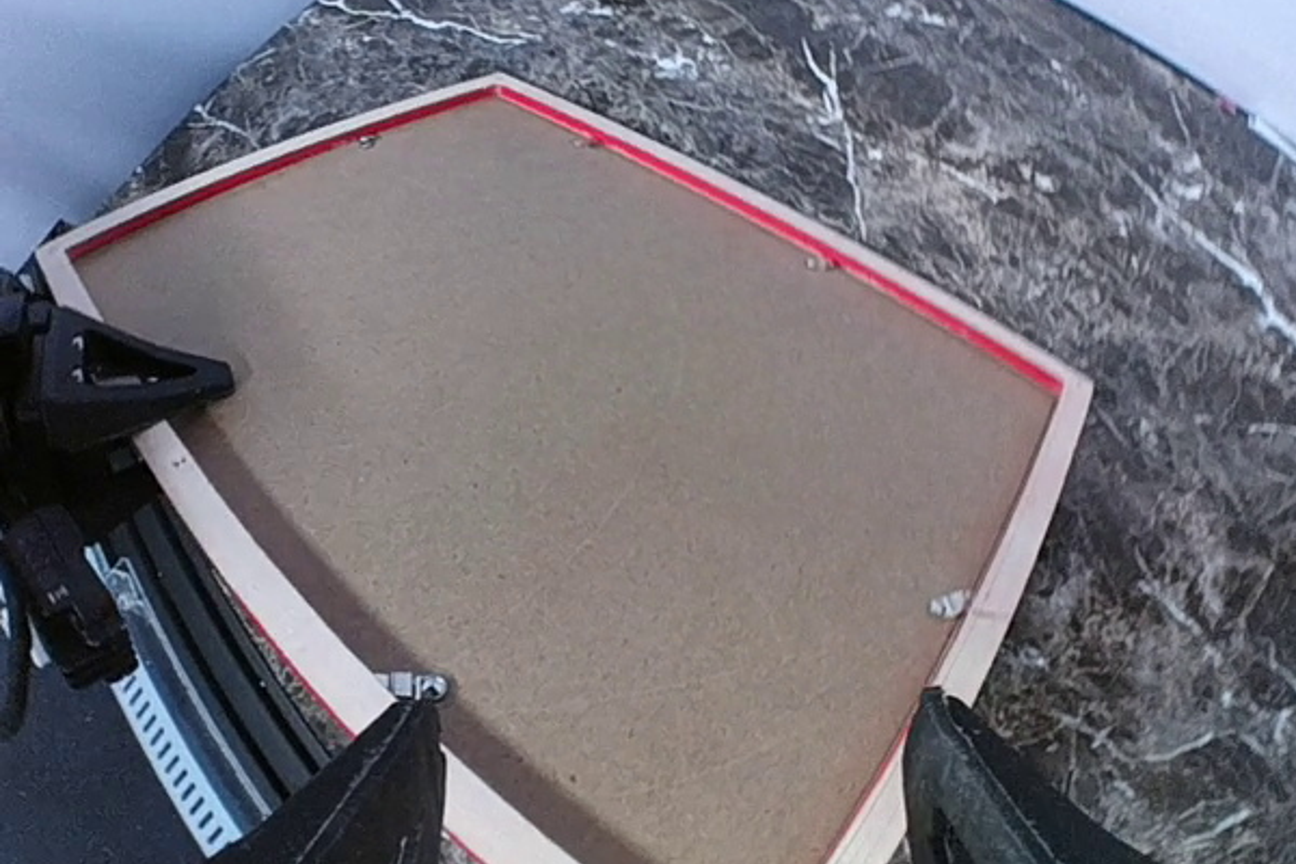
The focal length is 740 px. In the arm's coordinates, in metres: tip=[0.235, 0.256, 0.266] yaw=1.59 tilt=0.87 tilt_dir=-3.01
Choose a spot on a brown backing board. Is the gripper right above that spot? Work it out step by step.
Brown backing board: pixel (584, 428)
Going straight down, the gripper lands at: (731, 706)
Gap right in the picture ≈ -0.054 m
Gap up in the picture ≈ 0.098 m
Picture right, in the arm's axes = (cos(yaw), sin(yaw)) = (cos(1.59), sin(1.59)) = (-0.019, 1.000)
Picture up, in the arm's axes = (-sin(yaw), cos(yaw)) = (-1.000, -0.019)
Move = gap right · picture right + gap up · picture up = -0.054 · (-0.019, 1.000) + 0.098 · (-1.000, -0.019) = (-0.097, -0.056) m
Goal = tip + move = (0.235, 0.256) + (-0.097, -0.056) = (0.138, 0.200) m
Length of the move = √((-0.097)² + (-0.056)²) = 0.112 m
Lined up (within 0.02 m)? 0.112 ≥ 0.02, so no
